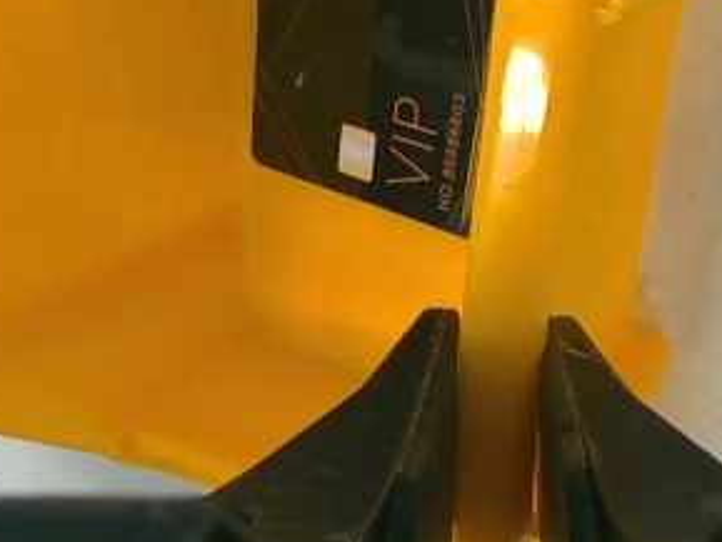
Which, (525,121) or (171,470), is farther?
(171,470)

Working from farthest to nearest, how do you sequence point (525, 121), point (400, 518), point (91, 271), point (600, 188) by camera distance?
point (91, 271), point (600, 188), point (525, 121), point (400, 518)

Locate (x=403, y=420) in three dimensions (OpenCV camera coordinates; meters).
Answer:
(0.005, 0.015, 0.100)

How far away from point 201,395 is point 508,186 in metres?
0.129

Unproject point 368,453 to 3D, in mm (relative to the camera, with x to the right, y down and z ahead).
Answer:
(1, 16, 91)

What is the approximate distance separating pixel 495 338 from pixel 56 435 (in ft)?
0.386

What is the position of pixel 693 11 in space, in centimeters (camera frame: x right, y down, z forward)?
(5.9, -4.6, 16.7)

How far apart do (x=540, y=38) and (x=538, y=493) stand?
2.40 inches

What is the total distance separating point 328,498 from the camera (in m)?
0.080

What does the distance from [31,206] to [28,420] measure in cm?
4.3

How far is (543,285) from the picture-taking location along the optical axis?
119mm

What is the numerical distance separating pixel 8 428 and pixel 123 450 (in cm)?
2.4

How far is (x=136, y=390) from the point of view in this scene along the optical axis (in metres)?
0.222

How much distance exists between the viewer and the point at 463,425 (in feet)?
0.430

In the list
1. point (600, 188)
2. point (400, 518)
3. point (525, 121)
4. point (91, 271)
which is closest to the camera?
point (400, 518)

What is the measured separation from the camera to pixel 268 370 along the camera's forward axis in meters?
0.234

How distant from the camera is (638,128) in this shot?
0.535 feet

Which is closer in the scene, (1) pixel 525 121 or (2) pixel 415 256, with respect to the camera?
(1) pixel 525 121

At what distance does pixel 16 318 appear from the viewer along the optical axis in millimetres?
198

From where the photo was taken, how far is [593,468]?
85 millimetres

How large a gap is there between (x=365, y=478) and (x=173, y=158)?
142 mm

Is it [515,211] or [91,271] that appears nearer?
[515,211]

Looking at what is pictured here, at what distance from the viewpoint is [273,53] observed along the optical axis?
0.210 metres
